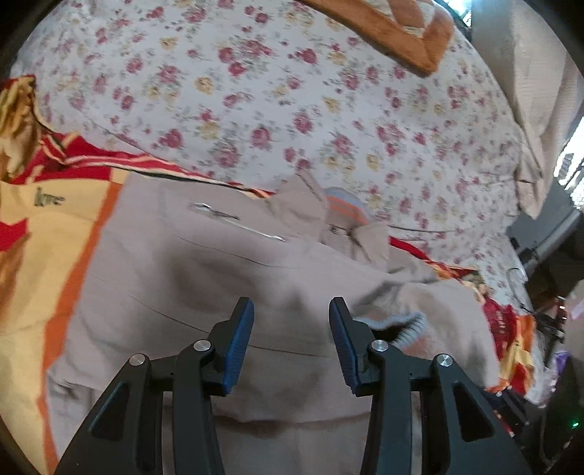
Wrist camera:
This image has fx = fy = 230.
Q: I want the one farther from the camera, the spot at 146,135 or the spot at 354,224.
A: spot at 354,224
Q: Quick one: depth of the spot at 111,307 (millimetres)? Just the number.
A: 112
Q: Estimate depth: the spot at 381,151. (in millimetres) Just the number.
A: 310
